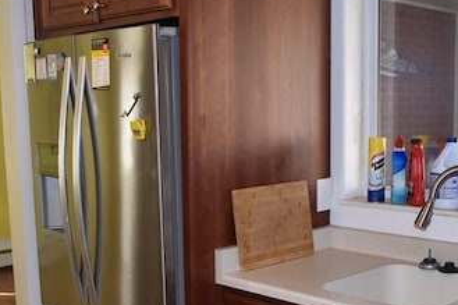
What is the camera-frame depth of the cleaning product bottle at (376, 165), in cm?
273.9
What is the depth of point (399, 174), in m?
2.705
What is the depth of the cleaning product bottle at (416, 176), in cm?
265.6
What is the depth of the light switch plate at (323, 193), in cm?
281.8
